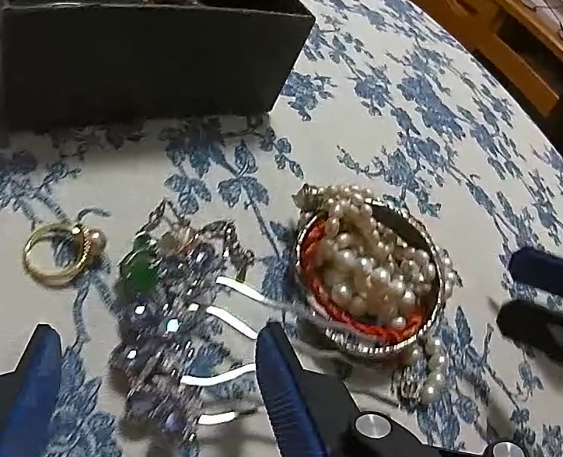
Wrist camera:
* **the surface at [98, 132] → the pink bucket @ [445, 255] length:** Not in frame.
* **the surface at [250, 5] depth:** 0.218 m.
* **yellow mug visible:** 0.
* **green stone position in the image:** [139, 268]
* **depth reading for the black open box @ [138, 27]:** 0.150 m.
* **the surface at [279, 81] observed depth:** 0.213 m.
